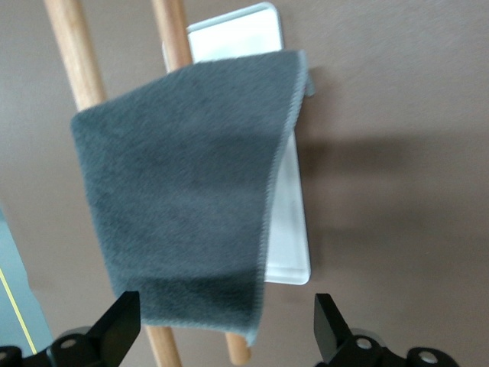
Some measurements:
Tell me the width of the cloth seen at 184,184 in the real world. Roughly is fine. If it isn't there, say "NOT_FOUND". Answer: Roughly 4 inches.
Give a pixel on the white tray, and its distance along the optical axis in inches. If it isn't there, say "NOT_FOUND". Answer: 290,230, 11 inches
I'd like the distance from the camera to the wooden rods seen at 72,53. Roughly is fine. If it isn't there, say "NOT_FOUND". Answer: Roughly 6 inches.
